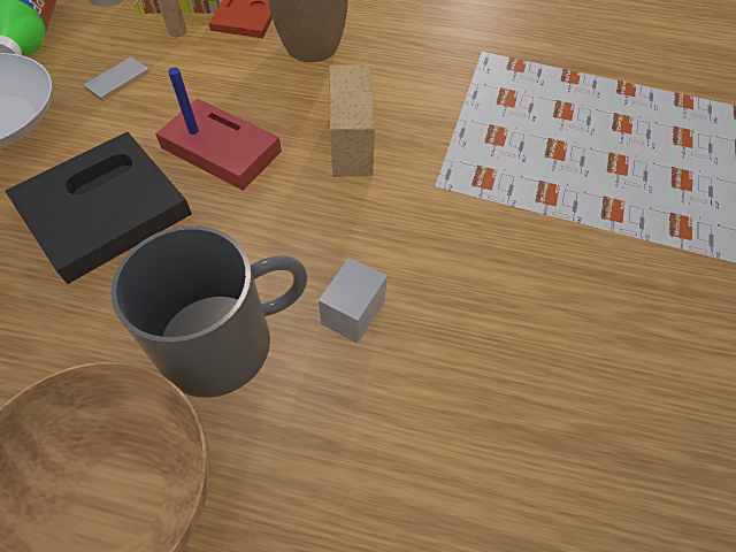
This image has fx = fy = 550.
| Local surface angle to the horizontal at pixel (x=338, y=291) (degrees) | 0 |
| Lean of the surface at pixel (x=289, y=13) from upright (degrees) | 2 |
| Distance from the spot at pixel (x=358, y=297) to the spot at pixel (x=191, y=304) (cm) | 13.5 |
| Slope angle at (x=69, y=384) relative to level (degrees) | 80 |
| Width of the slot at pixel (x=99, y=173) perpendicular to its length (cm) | 2.6 |
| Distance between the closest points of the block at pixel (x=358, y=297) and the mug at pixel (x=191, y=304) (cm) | 1.3 |
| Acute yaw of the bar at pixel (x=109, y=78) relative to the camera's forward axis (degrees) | 38 |
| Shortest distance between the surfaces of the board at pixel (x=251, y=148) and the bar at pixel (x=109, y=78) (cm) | 8.9 |
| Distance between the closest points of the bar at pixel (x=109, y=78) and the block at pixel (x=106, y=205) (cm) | 7.8 |
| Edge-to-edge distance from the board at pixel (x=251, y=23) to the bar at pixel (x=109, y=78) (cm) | 9.0 |
